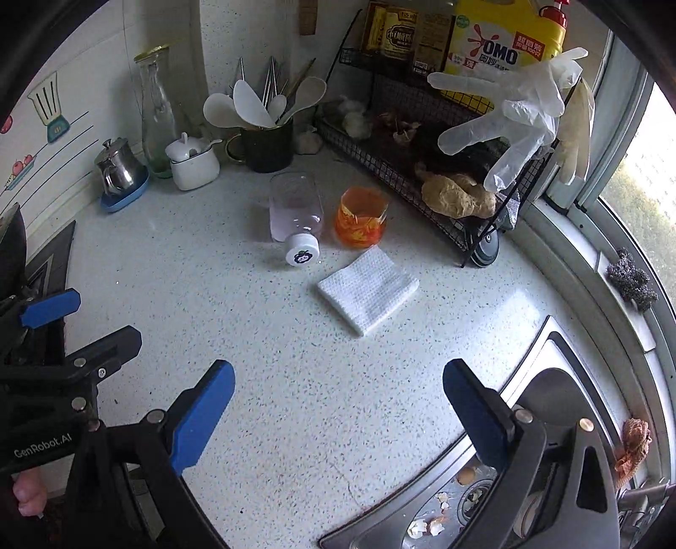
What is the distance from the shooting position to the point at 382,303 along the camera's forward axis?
27.2cm

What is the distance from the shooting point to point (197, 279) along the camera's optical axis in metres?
0.280

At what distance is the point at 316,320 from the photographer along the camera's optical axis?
0.871 feet

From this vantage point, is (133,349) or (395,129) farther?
(395,129)

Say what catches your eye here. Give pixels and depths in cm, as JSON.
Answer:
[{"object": "tipped plastic bottle", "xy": [296, 216], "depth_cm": 30.6}, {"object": "folded white tissue", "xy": [367, 292], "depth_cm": 28.1}, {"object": "speckled countertop", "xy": [296, 400], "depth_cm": 22.1}]

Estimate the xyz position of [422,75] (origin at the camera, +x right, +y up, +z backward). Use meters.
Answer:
(0.115, 0.299, -0.255)

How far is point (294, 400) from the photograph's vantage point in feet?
0.724

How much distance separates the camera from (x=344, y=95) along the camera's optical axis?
0.405 m

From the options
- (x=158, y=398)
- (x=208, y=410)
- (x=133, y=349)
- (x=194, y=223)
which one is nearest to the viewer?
(x=208, y=410)

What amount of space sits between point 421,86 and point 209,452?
0.511 metres

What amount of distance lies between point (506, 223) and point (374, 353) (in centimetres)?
22.7

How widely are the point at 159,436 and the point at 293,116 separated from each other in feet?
1.539

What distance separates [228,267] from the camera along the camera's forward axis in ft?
0.957

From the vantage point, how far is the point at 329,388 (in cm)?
23.0

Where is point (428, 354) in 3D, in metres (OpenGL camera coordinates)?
(0.092, -0.069, -0.254)

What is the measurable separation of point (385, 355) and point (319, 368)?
0.068 meters

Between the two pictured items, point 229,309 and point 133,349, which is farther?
point 229,309

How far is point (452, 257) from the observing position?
32.8 centimetres
